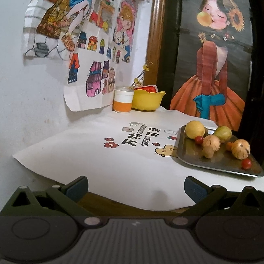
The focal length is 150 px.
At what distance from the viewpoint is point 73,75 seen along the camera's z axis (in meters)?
0.350

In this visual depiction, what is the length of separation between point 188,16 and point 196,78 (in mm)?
504

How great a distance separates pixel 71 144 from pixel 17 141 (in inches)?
4.44

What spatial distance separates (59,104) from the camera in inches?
12.79

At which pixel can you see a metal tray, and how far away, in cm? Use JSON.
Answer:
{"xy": [193, 162], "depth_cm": 25.2}

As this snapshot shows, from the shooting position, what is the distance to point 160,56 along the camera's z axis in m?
0.831

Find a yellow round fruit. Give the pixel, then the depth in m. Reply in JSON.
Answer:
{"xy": [195, 129], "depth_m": 0.393}

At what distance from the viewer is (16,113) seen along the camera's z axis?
0.687 feet

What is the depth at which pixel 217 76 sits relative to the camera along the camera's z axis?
0.917 m

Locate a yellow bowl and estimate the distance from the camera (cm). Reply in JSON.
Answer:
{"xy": [147, 100], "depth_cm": 66.9}

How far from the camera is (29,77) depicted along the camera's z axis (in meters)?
0.219

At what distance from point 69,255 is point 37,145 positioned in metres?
0.273

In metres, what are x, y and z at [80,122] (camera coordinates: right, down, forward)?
(-0.150, -0.029, 0.423)

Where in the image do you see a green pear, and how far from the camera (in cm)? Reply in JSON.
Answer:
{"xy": [222, 132], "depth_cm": 38.4}

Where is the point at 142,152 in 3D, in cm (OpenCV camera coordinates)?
(2.1, 4.0, 30.1)

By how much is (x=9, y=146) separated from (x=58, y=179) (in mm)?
124

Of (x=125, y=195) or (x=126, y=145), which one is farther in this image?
(x=126, y=145)

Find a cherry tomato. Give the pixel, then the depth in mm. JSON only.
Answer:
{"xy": [246, 163], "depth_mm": 249}

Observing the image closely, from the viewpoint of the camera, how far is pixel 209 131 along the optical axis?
489mm

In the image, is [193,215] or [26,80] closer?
[193,215]

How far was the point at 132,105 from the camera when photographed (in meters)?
0.708

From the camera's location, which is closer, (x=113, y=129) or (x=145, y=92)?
(x=113, y=129)
